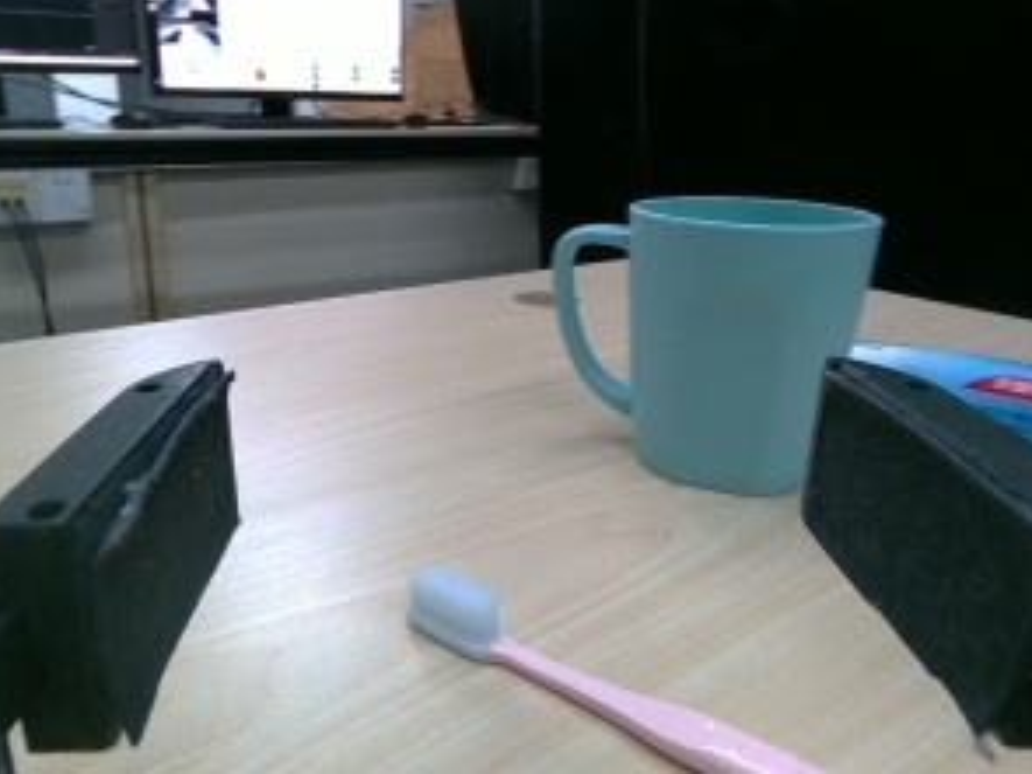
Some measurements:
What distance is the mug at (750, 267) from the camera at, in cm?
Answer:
24.7
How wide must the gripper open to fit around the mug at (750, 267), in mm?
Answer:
106
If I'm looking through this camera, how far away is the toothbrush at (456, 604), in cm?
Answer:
19.7
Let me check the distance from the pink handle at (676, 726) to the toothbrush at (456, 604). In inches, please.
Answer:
2.3
